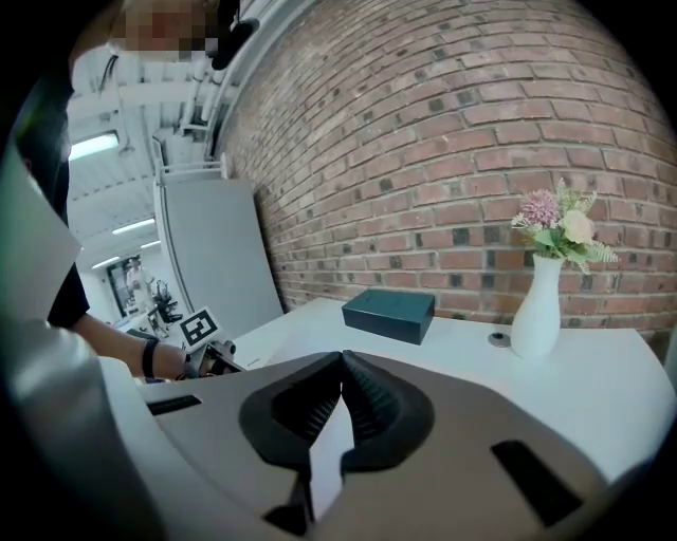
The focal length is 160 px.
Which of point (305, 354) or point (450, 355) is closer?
point (450, 355)

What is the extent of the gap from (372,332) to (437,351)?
0.182m

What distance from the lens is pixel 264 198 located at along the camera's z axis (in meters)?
0.937

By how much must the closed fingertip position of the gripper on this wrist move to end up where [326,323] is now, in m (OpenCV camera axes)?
(-0.042, 0.136, 0.451)

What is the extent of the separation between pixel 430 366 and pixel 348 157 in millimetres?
649

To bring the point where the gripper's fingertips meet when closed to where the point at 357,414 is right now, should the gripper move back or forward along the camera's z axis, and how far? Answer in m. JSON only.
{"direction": "back", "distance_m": 0.025}

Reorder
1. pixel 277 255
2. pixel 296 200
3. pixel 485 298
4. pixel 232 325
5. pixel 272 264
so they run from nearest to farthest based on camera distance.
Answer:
pixel 485 298, pixel 296 200, pixel 232 325, pixel 277 255, pixel 272 264

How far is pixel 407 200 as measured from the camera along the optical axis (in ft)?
1.364

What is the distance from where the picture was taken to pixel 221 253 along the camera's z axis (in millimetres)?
783

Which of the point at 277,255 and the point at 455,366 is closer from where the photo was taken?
the point at 455,366

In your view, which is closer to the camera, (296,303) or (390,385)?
(390,385)

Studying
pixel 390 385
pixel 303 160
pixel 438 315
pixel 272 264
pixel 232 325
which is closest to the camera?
pixel 390 385

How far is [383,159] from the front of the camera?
41.7cm

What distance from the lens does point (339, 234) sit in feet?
2.046

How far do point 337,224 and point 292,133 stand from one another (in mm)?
532

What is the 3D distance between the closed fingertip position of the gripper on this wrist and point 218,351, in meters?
0.228

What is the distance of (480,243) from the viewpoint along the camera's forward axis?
324mm

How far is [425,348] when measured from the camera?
1.101 feet

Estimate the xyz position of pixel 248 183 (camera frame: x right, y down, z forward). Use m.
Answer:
(-0.592, -0.568, 0.871)

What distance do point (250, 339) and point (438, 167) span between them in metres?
0.819

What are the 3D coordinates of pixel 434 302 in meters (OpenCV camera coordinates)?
(0.287, 0.096, 0.442)

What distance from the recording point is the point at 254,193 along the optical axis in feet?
3.351

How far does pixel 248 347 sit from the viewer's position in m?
0.487

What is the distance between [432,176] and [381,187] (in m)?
0.154

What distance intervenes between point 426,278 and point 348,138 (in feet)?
1.756

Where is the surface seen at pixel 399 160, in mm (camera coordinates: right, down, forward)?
(170, -320, 390)

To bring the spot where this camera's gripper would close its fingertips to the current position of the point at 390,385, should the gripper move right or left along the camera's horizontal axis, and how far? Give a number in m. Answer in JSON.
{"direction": "right", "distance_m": 0.030}
